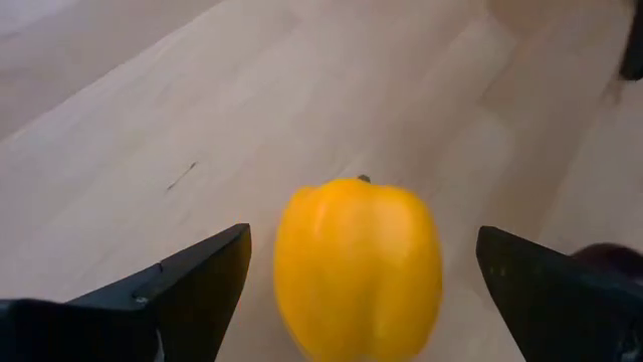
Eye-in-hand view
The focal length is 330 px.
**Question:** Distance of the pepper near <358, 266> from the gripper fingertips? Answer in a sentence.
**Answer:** The Euclidean distance from the gripper fingertips to the pepper near <358, 266> is 24 mm.

